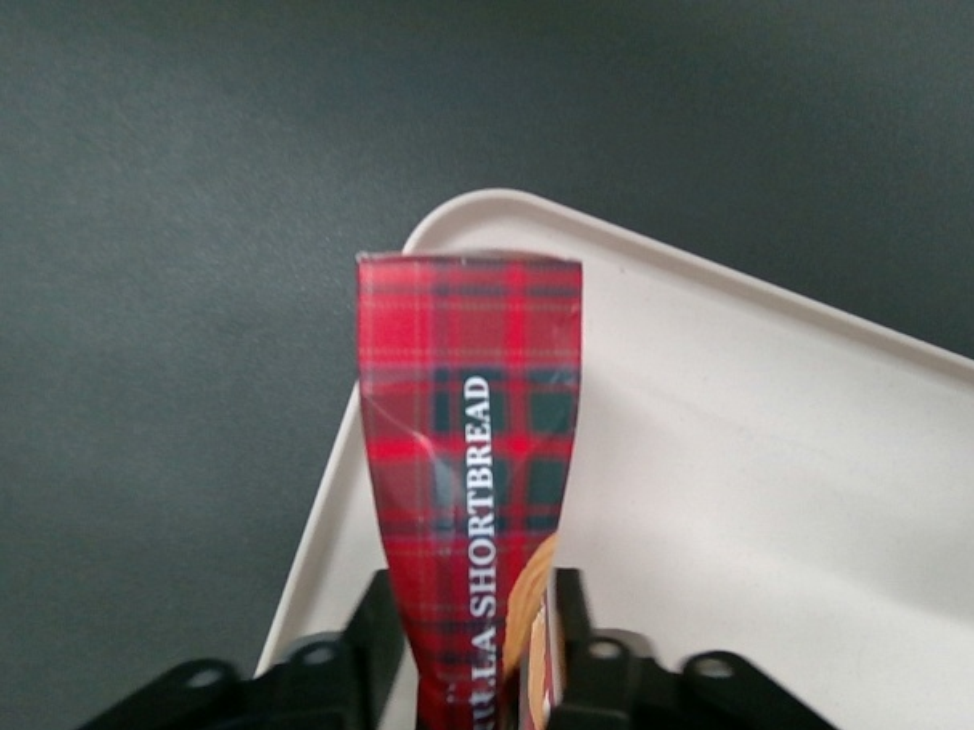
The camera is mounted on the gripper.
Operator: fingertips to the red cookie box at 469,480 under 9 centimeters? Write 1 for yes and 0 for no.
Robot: 1
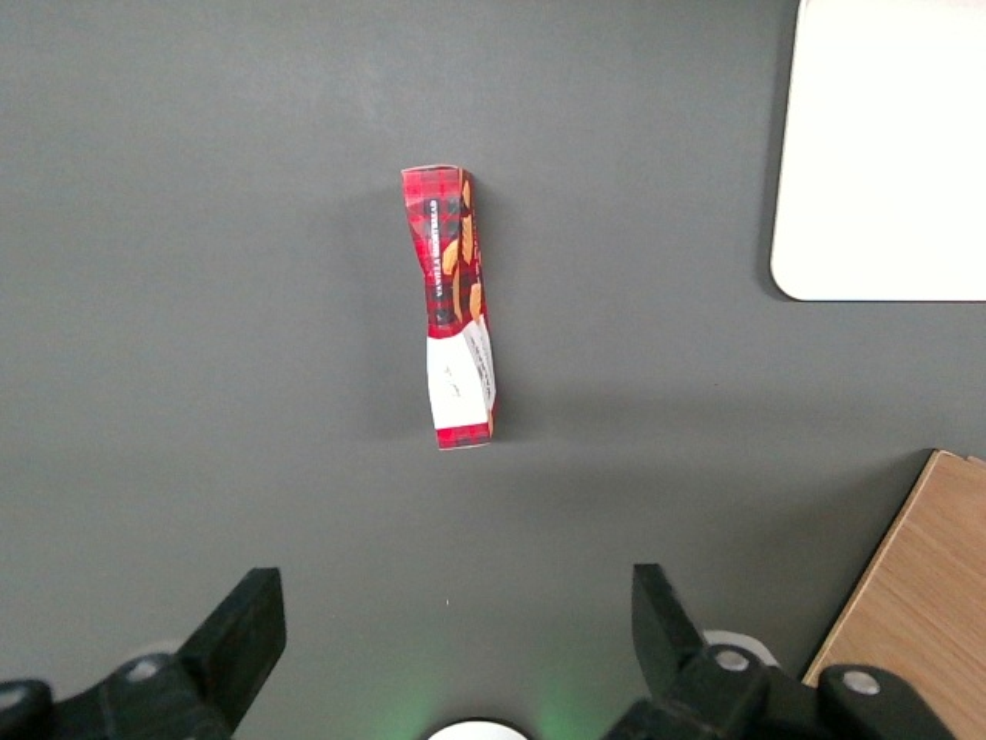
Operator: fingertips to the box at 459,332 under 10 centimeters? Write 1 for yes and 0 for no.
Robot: 0
